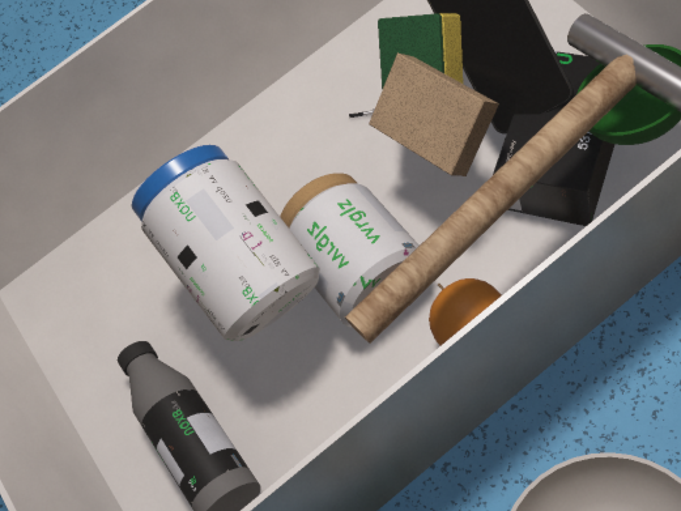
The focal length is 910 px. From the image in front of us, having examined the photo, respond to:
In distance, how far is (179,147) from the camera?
89.6cm

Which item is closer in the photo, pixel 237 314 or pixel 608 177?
pixel 237 314

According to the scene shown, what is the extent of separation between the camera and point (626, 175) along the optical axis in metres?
0.757

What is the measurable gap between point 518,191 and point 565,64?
0.572 feet

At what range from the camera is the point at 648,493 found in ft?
2.061

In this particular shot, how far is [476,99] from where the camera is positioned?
2.189 feet

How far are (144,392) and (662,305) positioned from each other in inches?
16.43

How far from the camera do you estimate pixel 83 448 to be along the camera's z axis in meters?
0.788

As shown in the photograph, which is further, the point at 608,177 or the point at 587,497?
the point at 608,177

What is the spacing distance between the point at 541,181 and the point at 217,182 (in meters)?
0.249

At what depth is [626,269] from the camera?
66.2 cm

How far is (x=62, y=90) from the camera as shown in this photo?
0.774 metres

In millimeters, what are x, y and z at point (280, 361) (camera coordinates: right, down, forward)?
(-50, 89, 779)

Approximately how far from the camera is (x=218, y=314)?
0.676 meters

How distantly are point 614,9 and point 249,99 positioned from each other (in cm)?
35.6

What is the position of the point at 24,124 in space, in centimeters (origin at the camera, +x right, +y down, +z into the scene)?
(-25.7, -10.7, 77.7)
